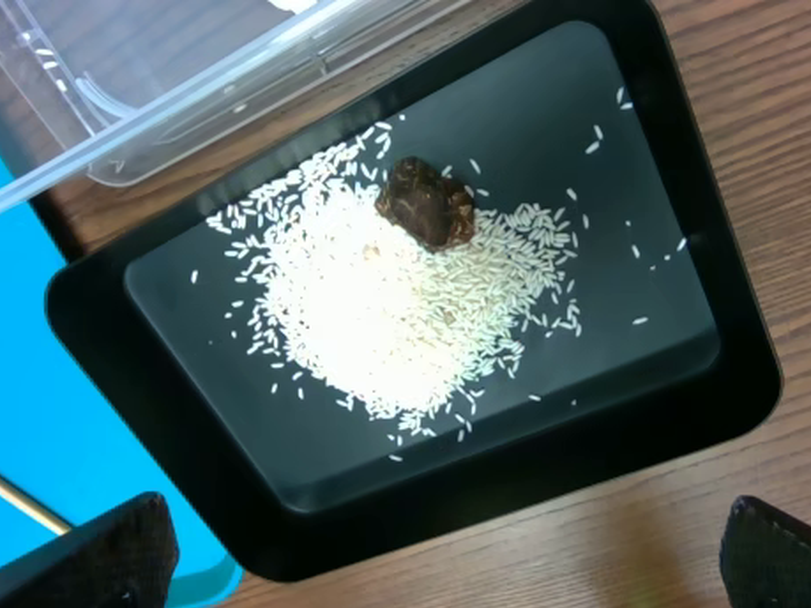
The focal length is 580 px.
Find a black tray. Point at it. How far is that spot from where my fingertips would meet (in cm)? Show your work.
Where the fingertips would meet: pixel (444, 526), depth ≈ 9.5 cm
Black tray: pixel (306, 504), depth ≈ 32.5 cm
Forward = object depth - fingertip depth = 32.5 - 9.5 = 23.0 cm
Right of the fingertips ≈ -7.9 cm
Down from the fingertips ≈ 7.2 cm
Distance = √(forward² + right² + down²) = √(23.0² + (-7.9)² + 7.2²) = 25.4 cm
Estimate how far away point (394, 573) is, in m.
0.342
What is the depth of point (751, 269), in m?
0.251
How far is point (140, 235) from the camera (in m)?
0.258
